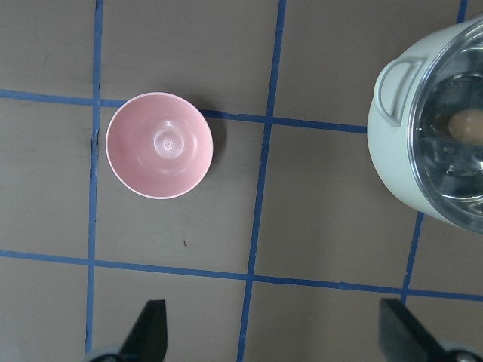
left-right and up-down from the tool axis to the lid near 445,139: right 9.7 in and up 3.2 in
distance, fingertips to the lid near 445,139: 15.4 in
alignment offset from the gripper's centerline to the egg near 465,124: right 10.2 in and up 3.9 in
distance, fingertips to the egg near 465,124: 15.4 in
